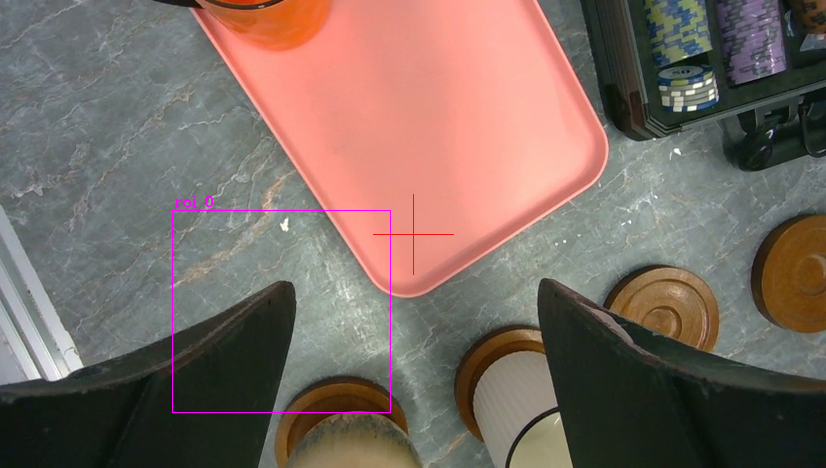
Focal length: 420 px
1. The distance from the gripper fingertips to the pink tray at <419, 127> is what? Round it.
Distance is 21 centimeters.
